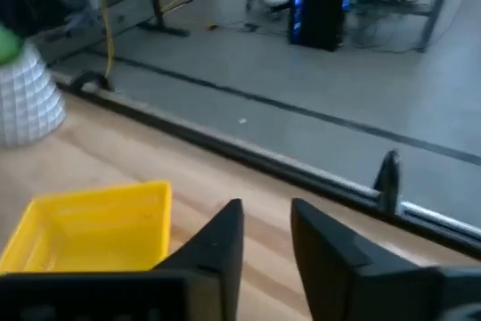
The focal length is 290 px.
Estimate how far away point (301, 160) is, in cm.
162.3
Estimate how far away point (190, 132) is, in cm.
46.7
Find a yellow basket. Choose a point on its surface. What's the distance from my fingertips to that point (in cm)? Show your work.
Where the fingertips would meet: pixel (270, 210), depth ≈ 10.9 cm
Yellow basket: pixel (98, 230), depth ≈ 34.6 cm
Forward = object depth − fingertip depth = 34.6 − 10.9 = 23.7 cm
Right of the fingertips ≈ -18.2 cm
Down from the fingertips ≈ 6.5 cm
Straight-line distance = √(forward² + right² + down²) = √(23.7² + (-18.2)² + 6.5²) = 30.6 cm
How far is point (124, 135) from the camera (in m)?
0.490
